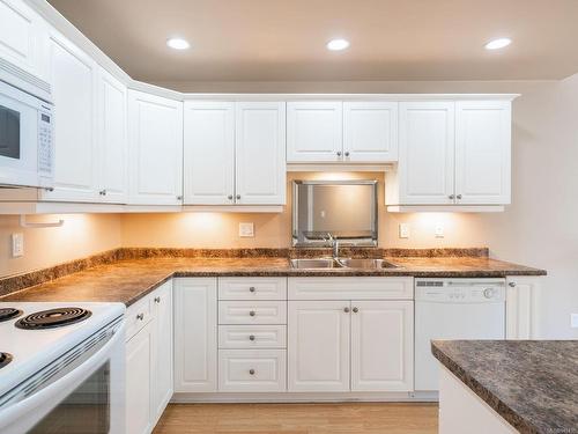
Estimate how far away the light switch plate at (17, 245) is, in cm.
180.3
